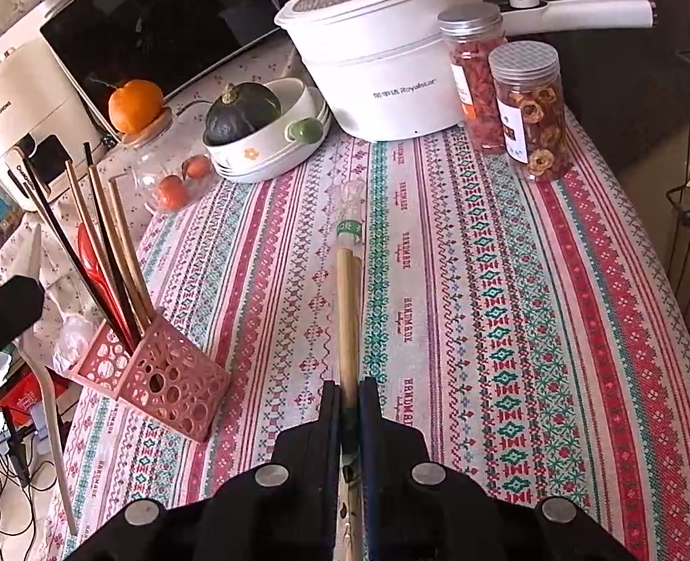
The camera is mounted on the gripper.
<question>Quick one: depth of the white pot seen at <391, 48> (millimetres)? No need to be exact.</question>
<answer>The white pot seen at <391, 48> appears at a camera distance of 351 mm.</answer>
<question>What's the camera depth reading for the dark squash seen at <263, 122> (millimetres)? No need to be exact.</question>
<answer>The dark squash seen at <263, 122> lies at roughly 473 mm from the camera.</answer>
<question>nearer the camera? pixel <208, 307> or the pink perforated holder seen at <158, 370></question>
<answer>Of pixel <208, 307> and the pink perforated holder seen at <158, 370>, the lower depth value goes to the pink perforated holder seen at <158, 370>.</answer>
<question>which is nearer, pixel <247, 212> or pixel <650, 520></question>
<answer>Of pixel <247, 212> and pixel <650, 520>, the shallower in depth is pixel <650, 520>.</answer>
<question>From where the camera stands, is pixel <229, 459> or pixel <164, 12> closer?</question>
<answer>Depth-wise, of pixel <229, 459> and pixel <164, 12>, the nearer is pixel <229, 459>.</answer>
